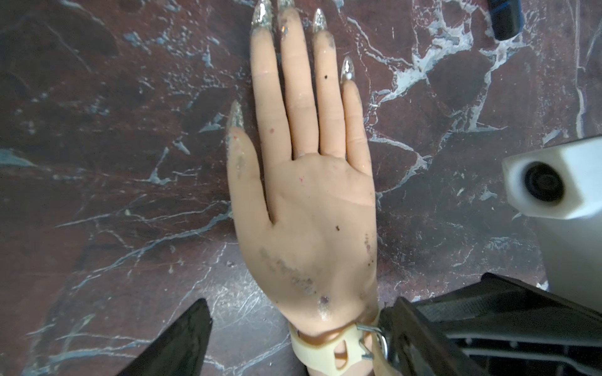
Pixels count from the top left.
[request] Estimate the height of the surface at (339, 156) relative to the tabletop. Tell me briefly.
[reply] Its height is 0.023 metres.
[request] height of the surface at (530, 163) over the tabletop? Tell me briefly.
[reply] Its height is 0.072 metres.
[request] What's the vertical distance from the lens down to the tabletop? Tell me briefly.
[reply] It's 0.141 metres up.
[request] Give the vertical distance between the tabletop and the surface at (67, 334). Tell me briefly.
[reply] Its height is 0.000 metres.
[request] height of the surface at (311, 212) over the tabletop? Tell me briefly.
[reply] It's 0.033 metres up.
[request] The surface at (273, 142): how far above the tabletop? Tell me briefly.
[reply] Its height is 0.020 metres.
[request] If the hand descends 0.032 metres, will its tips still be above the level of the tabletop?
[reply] yes
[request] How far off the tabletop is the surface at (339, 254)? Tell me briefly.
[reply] It's 0.039 metres up.
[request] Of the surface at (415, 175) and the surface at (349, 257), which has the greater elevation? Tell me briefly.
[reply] It's the surface at (349, 257).
